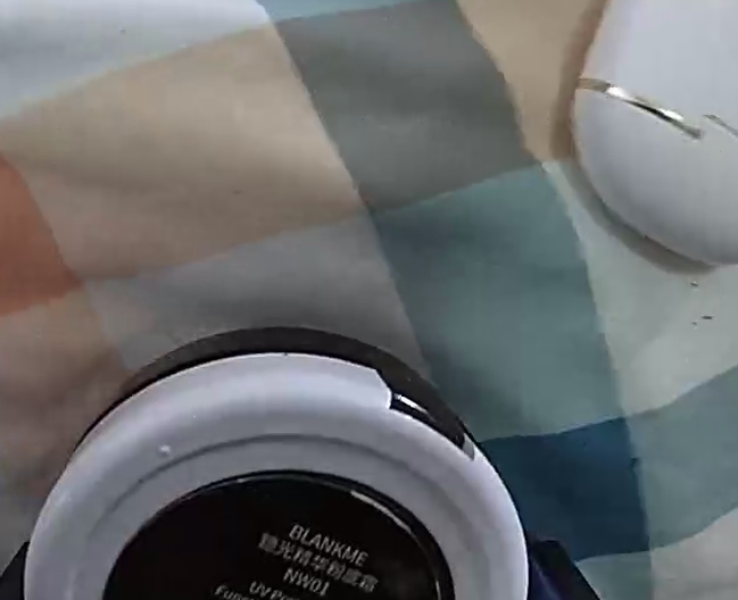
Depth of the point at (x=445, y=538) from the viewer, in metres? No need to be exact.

0.09 metres

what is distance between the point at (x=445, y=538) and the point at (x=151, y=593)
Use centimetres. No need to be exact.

4 centimetres

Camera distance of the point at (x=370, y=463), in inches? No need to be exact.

3 inches

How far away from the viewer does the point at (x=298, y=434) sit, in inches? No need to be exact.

3 inches

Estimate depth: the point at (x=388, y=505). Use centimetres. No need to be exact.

9 centimetres

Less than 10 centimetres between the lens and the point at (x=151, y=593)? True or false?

true

